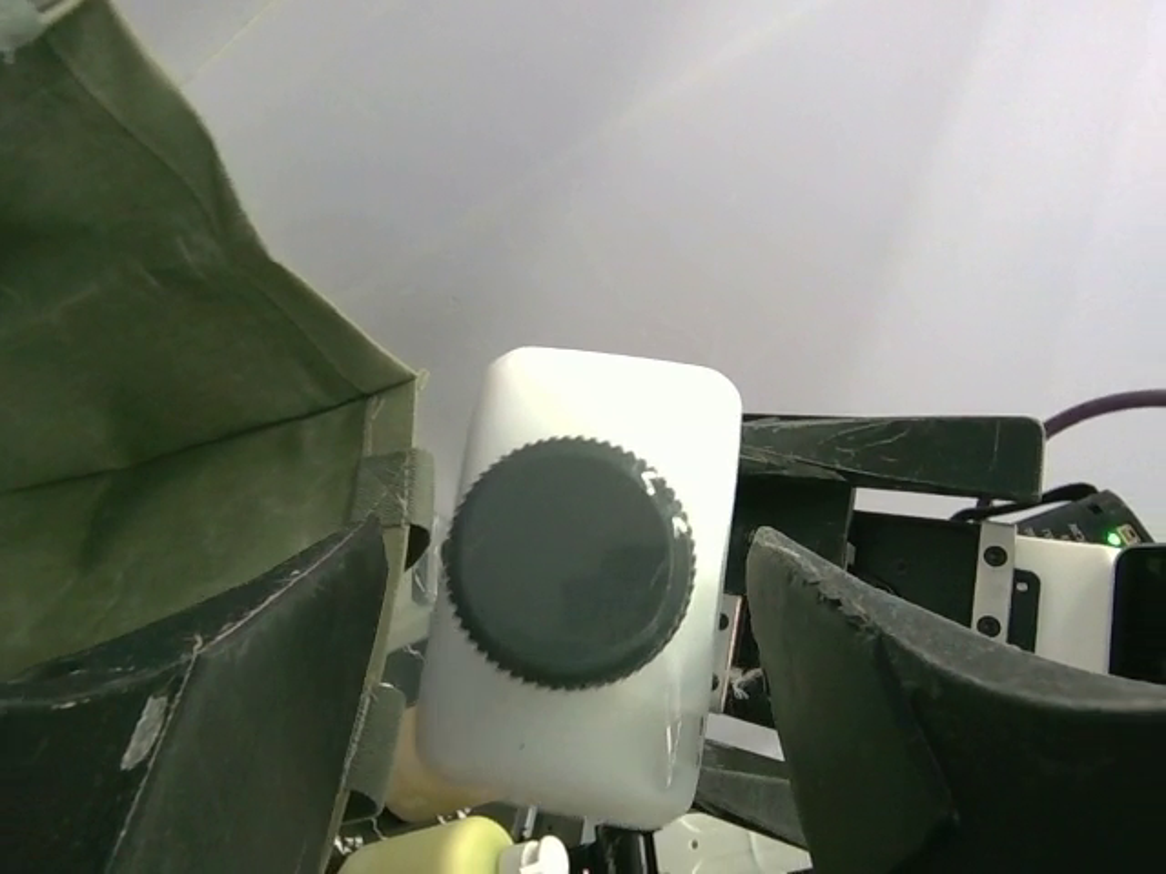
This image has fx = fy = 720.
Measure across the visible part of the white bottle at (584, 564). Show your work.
Physical span ≈ 7.7 cm
Edge pixels: (547, 809), (616, 355)
Apparent span = √((616 − 547)² + (809 − 355)²) = 459 px
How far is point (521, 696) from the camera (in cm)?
11.5
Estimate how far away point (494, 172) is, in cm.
66.7
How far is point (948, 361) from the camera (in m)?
0.67
